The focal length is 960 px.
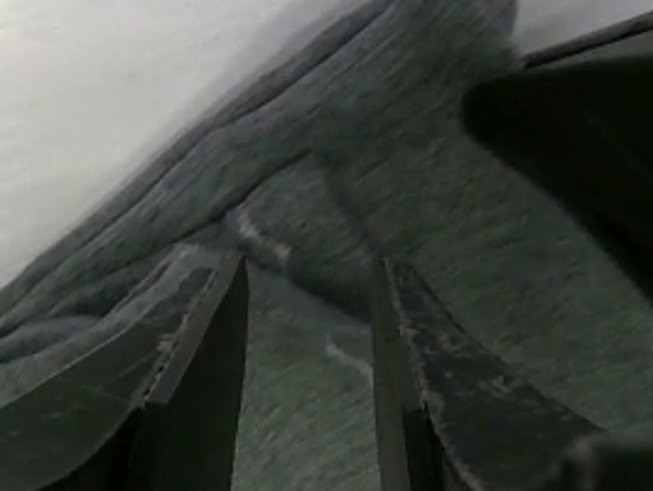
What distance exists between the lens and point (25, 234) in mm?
222

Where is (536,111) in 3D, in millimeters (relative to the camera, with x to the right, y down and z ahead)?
(44, -28, 199)

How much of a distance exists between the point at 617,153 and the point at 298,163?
0.241 feet

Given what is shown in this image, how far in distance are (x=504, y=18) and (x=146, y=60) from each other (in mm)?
84

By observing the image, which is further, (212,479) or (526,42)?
(526,42)

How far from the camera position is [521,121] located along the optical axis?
0.20m

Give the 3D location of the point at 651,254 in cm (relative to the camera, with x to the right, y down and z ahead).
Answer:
(6.5, 0.2, 19.0)

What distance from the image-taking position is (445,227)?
0.782 feet

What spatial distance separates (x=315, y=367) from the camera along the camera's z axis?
0.24 m

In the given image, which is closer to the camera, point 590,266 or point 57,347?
point 57,347

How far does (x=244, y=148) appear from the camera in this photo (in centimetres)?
21.9

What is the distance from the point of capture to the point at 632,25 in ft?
0.61

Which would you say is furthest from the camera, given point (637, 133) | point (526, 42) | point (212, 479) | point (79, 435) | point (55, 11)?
point (526, 42)

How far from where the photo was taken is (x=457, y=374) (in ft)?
0.31

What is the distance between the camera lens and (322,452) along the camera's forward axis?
0.25 m

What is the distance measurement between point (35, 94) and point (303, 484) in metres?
0.12

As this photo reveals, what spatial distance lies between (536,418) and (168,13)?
15.8 centimetres

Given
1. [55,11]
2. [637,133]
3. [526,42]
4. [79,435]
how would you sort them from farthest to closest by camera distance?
[526,42]
[55,11]
[637,133]
[79,435]

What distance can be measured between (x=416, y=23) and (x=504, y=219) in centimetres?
5.8

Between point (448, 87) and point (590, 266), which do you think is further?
point (590, 266)

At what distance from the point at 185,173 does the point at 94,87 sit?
0.093ft

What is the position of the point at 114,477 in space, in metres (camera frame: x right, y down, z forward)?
(-0.016, 0.017, 0.074)

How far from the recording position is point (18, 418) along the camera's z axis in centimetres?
8.7
